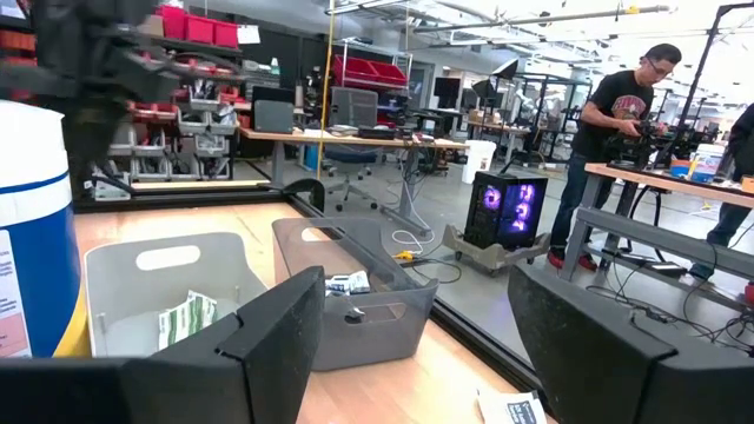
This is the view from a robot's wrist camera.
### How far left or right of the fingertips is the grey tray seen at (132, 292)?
26.4 centimeters left

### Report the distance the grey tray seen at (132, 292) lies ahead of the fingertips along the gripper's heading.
23.7 centimeters

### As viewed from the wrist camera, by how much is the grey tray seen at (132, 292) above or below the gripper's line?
15.5 centimeters down

